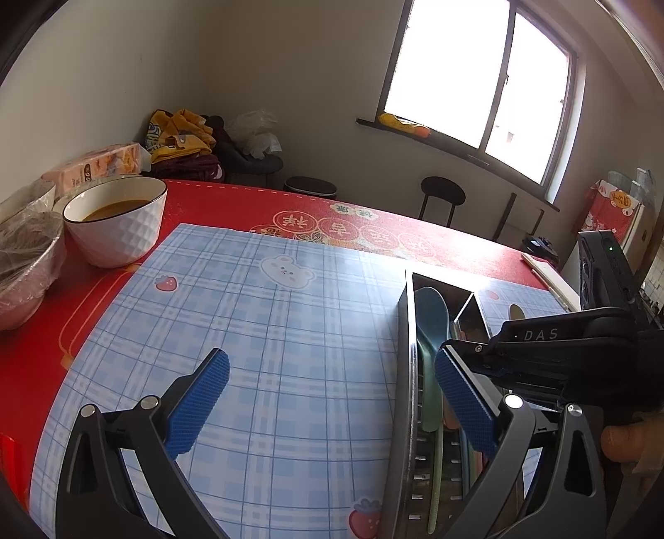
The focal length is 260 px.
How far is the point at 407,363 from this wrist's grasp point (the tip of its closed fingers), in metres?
0.08

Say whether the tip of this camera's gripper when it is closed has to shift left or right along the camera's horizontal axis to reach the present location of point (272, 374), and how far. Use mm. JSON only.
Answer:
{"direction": "left", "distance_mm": 44}

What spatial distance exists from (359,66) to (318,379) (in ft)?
4.08

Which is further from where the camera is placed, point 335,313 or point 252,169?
point 252,169

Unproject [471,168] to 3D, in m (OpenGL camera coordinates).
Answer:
(0.767, 0.585, -1.150)

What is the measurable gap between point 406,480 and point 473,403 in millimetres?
67

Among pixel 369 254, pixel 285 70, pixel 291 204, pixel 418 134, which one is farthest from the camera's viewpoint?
pixel 418 134

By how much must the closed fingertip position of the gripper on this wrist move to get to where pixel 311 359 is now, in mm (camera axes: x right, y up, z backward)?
(-15, -34, -71)

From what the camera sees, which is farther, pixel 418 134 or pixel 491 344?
pixel 418 134

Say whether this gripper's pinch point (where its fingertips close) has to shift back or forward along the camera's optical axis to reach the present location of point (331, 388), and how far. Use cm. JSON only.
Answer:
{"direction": "forward", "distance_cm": 5.2}

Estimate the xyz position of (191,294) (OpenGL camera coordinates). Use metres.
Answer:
(-0.137, -0.018, -0.227)

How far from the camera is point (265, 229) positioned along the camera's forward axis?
0.36 meters

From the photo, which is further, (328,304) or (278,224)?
(278,224)

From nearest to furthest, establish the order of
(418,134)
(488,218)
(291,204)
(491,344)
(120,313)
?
(491,344)
(120,313)
(291,204)
(418,134)
(488,218)

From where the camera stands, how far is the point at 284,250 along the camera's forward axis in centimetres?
32.9

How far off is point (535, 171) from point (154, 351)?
2106 mm

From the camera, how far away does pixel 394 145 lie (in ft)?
3.57

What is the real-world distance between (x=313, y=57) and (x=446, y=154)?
808 mm

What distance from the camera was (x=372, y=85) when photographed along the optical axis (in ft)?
3.03

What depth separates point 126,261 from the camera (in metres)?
0.22

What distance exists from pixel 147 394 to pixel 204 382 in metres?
0.11

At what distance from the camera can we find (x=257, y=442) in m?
0.14

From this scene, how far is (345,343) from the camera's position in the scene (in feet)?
0.73

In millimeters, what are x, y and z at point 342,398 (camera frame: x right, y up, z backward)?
(9, -92, -177)

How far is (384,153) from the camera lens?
1.11 metres

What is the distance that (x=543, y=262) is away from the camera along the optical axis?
60.8 cm

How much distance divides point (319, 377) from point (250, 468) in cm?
9.0
